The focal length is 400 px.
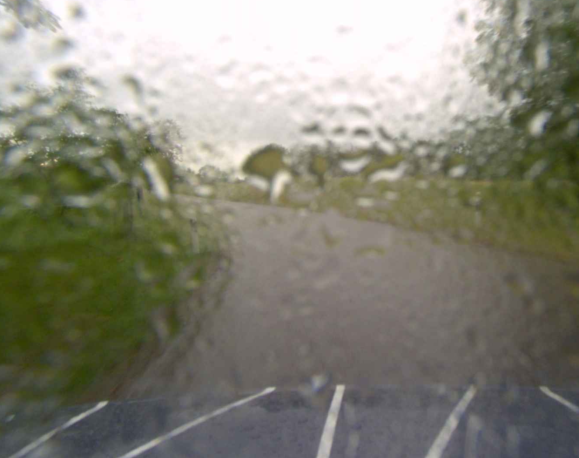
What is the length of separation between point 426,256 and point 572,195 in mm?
7347

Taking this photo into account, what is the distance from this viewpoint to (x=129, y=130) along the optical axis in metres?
12.2

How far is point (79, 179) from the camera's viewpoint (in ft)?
42.1

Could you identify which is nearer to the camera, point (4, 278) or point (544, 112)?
point (4, 278)

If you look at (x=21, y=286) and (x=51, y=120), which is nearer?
(x=21, y=286)

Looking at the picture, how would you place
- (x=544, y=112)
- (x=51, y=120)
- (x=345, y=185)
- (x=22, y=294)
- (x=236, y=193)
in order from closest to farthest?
(x=22, y=294), (x=544, y=112), (x=51, y=120), (x=345, y=185), (x=236, y=193)

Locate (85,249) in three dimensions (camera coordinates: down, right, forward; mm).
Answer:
(344, -3859, 8397)

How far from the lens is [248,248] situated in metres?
10.6

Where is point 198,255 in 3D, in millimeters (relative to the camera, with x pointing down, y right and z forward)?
(512, -1847, 8827)

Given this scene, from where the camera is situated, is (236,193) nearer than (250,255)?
No

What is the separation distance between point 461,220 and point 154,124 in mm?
18863

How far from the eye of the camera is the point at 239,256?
9672 millimetres

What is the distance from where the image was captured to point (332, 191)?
19.2 metres

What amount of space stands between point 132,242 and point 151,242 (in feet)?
1.27

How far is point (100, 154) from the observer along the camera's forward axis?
1228 centimetres

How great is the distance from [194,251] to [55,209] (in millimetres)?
5461

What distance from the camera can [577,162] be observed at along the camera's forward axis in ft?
40.7

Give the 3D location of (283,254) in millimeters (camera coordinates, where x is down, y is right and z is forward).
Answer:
(555, -63, 9245)

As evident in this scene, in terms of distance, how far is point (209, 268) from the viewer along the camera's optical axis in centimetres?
857

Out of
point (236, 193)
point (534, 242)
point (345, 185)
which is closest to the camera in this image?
point (534, 242)

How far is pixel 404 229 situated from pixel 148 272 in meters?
7.65

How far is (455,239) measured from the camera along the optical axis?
957cm

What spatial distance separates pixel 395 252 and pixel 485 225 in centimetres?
320
